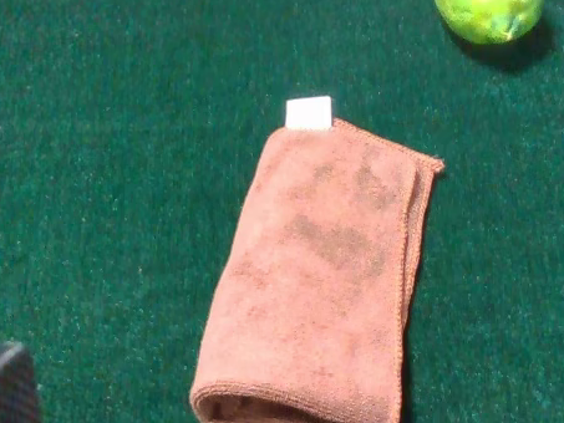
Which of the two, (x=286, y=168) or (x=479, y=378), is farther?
(x=286, y=168)

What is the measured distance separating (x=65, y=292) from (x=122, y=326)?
0.120ft

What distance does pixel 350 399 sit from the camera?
12.96 inches

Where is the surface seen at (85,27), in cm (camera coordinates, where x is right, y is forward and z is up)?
(-12.6, 49.5, 11.8)

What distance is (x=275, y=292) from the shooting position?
35.6 cm

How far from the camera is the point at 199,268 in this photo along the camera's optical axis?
0.401 metres

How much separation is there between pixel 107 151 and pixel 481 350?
0.774 ft

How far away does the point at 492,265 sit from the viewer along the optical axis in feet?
1.310

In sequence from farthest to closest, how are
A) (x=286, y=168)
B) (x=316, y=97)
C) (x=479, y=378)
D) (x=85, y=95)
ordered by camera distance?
1. (x=85, y=95)
2. (x=316, y=97)
3. (x=286, y=168)
4. (x=479, y=378)

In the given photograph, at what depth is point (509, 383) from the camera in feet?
1.198

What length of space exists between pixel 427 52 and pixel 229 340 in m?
0.241

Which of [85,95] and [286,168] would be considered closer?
[286,168]

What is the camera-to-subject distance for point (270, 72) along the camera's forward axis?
474 mm

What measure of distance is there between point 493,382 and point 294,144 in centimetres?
15.8

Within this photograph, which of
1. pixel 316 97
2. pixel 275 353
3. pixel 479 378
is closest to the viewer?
pixel 275 353

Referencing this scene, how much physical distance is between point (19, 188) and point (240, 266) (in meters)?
0.145

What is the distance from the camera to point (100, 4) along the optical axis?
1.659 ft

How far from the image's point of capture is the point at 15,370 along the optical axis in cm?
11.6

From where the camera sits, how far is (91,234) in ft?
1.358

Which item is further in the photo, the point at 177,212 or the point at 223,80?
the point at 223,80

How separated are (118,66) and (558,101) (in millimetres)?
272

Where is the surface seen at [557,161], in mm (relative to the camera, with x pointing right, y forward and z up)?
(160, 435, 29)

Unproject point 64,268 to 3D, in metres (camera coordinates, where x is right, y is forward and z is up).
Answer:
(-0.114, 0.403, -0.030)
